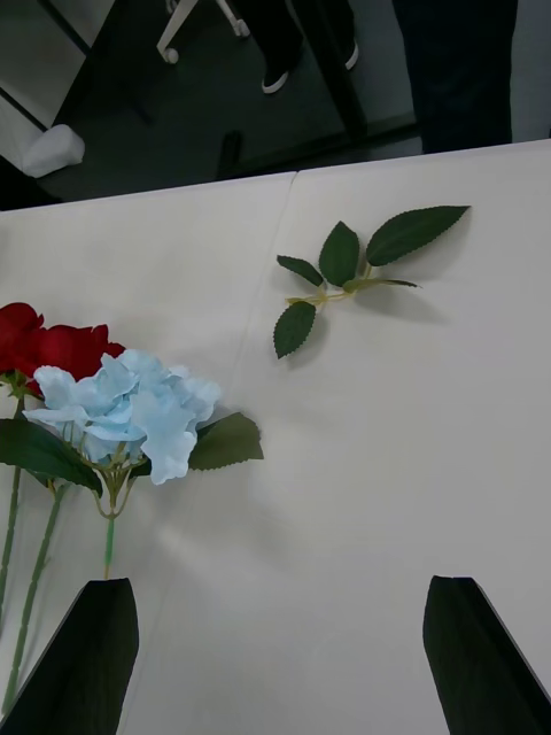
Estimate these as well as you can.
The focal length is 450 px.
Prompt: I want to know how far the mid-table blue flower at pixel [126, 415] is from the sprig at pixel [350, 268]. Measure in inches. Leave out the unit.
Response: 7.3

Prompt: Is it the case that the point at [431, 546] is closer to the camera than the roses at pixel [47, 341]?
Response: Yes.

Prompt: Tell me the distance between the camera and the sprig at pixel [350, 268]. Measure in inches. Leave out the unit.
Response: 12.8

Prompt: Estimate how far from the lens the mid-table blue flower at pixel [126, 415] is. Measure in inches. Leave out the unit.
Response: 11.1

Prompt: Could you estimate how far the point at [118, 145] is from the camera? Measure in inches. Leave out the unit.
Response: 78.9

Prompt: What's the camera's distance to the point at [119, 635]? Measure in inches. Leave out the unit.
Response: 4.0

